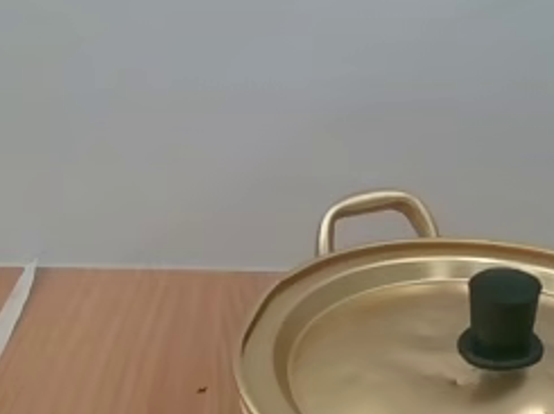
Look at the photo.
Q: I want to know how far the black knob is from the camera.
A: 27.2 cm
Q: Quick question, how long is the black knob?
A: 3.2 cm
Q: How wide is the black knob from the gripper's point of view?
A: 2.0 cm
